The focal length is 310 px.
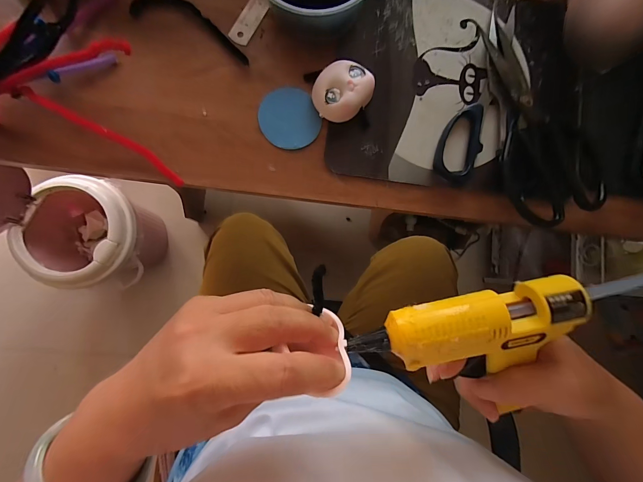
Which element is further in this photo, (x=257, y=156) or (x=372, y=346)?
(x=257, y=156)

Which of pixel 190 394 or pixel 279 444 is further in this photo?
pixel 279 444

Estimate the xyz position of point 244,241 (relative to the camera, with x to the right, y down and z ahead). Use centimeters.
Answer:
(-12.8, 0.0, 51.7)

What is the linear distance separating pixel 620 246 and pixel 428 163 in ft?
1.918

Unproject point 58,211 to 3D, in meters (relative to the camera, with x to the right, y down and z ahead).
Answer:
(-0.607, -0.069, 0.715)

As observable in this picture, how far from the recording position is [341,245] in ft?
3.378

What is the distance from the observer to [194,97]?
28.5 centimetres

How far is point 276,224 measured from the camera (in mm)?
1017

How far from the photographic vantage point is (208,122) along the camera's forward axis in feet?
0.935

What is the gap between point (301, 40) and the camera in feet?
0.964

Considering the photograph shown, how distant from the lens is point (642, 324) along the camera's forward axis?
0.918 metres

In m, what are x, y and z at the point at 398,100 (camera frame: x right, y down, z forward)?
(0.074, -0.136, 0.299)

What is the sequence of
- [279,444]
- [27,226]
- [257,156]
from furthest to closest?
[27,226] → [257,156] → [279,444]

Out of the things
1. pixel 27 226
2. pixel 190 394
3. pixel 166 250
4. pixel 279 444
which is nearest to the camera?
pixel 190 394

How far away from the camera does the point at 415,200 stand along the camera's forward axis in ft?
0.971

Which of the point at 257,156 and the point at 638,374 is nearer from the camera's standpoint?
the point at 257,156

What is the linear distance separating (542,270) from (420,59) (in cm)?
75.1

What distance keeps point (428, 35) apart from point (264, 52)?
16.1 cm

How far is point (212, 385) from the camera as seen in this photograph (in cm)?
14.0

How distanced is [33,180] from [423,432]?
0.799 m

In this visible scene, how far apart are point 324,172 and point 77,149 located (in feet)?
0.712

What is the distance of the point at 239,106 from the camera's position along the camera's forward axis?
11.34 inches

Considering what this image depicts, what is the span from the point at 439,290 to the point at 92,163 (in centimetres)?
49.9
